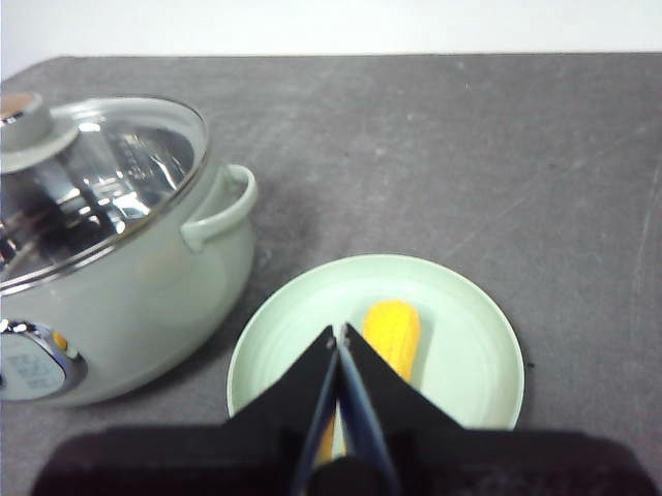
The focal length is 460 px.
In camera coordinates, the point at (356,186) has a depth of 0.513 m.
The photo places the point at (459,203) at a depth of 0.466 m.
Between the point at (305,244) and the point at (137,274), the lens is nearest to the point at (137,274).
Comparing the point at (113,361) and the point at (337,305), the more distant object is the point at (337,305).
